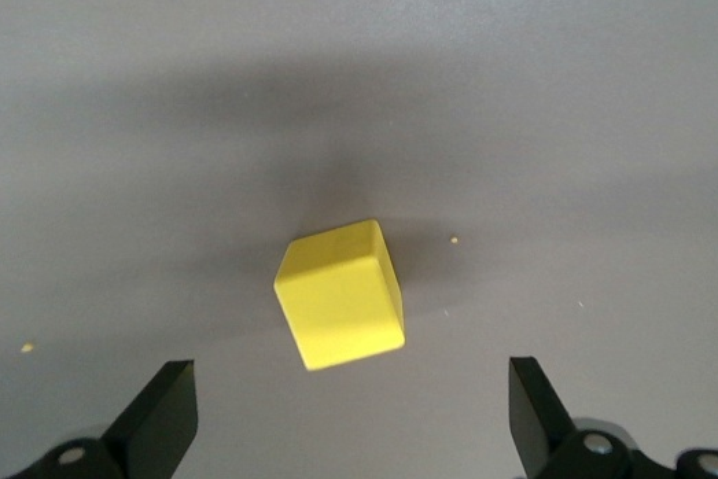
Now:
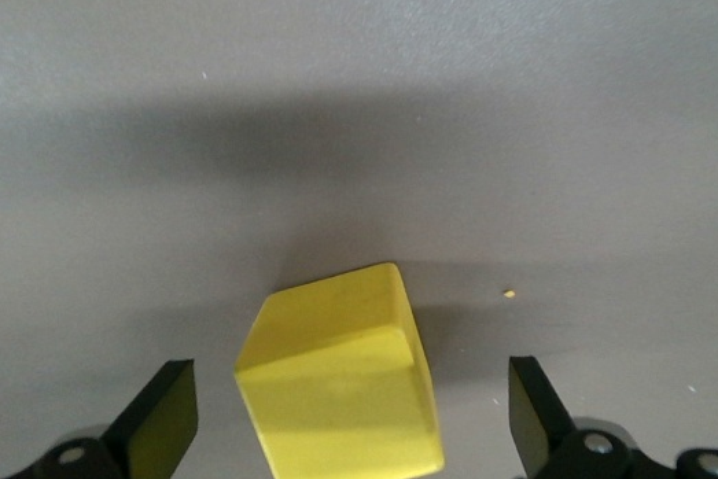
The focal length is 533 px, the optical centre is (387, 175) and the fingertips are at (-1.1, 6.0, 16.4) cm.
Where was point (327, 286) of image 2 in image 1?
[330, 236]
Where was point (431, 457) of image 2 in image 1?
[397, 337]
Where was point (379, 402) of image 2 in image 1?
[364, 302]
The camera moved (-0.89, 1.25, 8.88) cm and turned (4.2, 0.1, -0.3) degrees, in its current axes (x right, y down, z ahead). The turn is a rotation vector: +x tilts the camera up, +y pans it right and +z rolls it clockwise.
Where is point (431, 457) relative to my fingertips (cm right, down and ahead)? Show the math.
In image 1: (397, 337)
Lens distortion: small
Without the rotation = (397, 337) rotated by (-4.2, -0.1, 0.3) degrees = (395, 381)
Shift in y = 381 - 457 = -76 px
Pixels from centre = 381 - 175 = 206 px
Depth = (focal length * move down - pixels from centre * move ahead) / shift = (533 * 1.25 - 206 * 8.88) / (-76) = (666.25 - 1829.28) / (-76) = -1163.03 / (-76) = 15.3 cm
Right of the camera = (x - centre x) * depth / focal length = (431 - 387) * 15.3 / 533 = 1.3 cm
Down from the camera = (y - centre y) * depth / focal length = (457 - 175) * 15.3 / 533 = 8.1 cm
Offset = (right, down, depth) - fingertips = (1.3, 8.1, 15.3) - (-1.1, 6.0, 16.4) = (2.4, 2.1, -1.1) cm
If I closed now, would that point be between the fingertips? no
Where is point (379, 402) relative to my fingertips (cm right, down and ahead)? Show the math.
In image 1: (364, 302)
Lens distortion: small
Without the rotation = (364, 302) rotated by (-4.2, -0.1, 0.3) degrees = (362, 344)
Shift in y = 344 - 402 = -58 px
Pixels from centre = 344 - 175 = 169 px
Depth = (focal length * move down - pixels from centre * move ahead) / shift = (533 * 1.25 - 169 * 8.88) / (-58) = (666.25 - 1500.72) / (-58) = -834.47 / (-58) = 14.4 cm
Right of the camera = (x - centre x) * depth / focal length = (379 - 387) * 14.4 / 533 = -0.2 cm
Down from the camera = (y - centre y) * depth / focal length = (402 - 175) * 14.4 / 533 = 6.1 cm
Offset = (right, down, depth) - fingertips = (-0.2, 6.1, 14.4) - (-1.1, 6.0, 16.4) = (0.9, 0.1, -2.0) cm
If I closed now, would that point be between the fingertips? yes
